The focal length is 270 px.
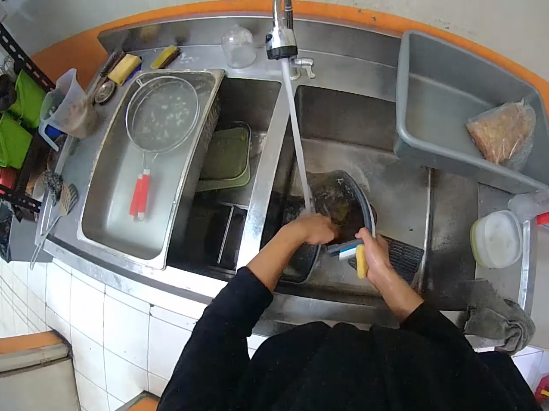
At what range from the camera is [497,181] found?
51.2 centimetres

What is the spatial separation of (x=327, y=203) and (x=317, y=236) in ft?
0.70

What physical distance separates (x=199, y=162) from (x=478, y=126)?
2.497 ft

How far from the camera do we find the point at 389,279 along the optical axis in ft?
1.45

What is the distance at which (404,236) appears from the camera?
2.653 ft

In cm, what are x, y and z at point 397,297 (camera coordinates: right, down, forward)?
(21.8, 17.1, 42.2)

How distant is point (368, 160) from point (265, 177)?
46.5 centimetres

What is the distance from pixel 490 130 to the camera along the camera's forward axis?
49.4 centimetres

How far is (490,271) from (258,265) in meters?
0.55

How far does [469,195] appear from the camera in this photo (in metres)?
0.56

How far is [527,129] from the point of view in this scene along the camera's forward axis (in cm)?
43.9

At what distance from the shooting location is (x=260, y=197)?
0.56m

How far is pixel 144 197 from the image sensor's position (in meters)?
0.65

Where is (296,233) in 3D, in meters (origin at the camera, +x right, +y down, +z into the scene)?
(0.038, 0.050, 0.466)

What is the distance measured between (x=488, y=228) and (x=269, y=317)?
53.1cm

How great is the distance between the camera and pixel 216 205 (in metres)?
0.87

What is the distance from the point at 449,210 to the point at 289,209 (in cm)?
50.5

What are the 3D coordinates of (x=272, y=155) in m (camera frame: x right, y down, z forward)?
(-0.005, -0.110, 0.576)
